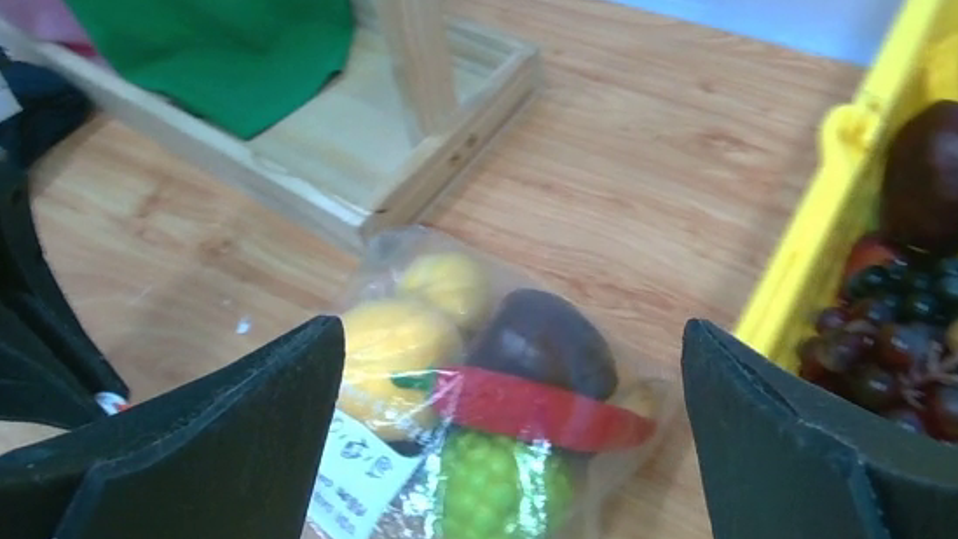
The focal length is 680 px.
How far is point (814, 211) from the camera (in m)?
0.236
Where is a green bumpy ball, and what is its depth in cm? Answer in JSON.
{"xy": [492, 498], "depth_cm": 33.8}
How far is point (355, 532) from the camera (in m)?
0.334
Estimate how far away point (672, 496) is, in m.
0.415
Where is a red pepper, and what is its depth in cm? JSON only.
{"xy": [545, 414], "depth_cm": 35.2}
